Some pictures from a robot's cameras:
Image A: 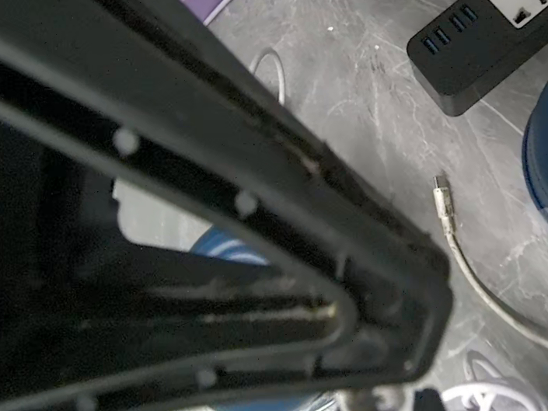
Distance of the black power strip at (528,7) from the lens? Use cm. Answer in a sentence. The depth is 28.4 cm.
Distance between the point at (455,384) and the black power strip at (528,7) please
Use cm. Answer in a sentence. My estimate is 21.1 cm.
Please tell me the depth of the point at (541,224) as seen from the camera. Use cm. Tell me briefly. 28.8 cm or so.
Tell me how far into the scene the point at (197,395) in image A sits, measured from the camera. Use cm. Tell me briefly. Estimated at 8.0 cm.
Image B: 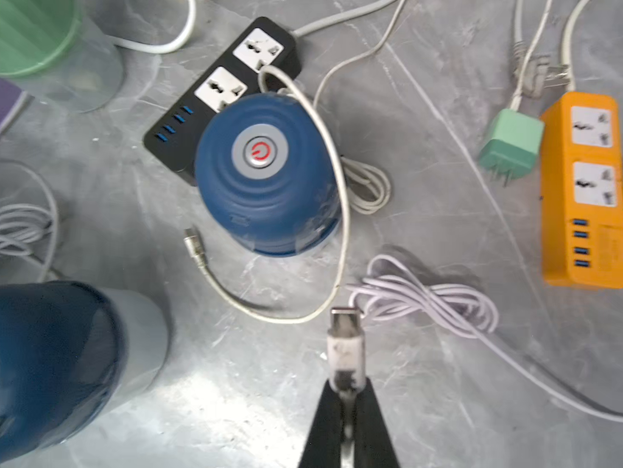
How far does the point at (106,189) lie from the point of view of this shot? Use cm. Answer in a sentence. It's roughly 28.9 cm from the lens.
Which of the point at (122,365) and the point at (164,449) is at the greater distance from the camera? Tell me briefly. the point at (164,449)
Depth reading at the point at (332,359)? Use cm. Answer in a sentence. That's 8.0 cm.
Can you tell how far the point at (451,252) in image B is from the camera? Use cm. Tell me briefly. Depth: 24.5 cm.
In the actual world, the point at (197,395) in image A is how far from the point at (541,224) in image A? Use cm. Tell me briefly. approx 26.7 cm
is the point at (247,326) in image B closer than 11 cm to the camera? No
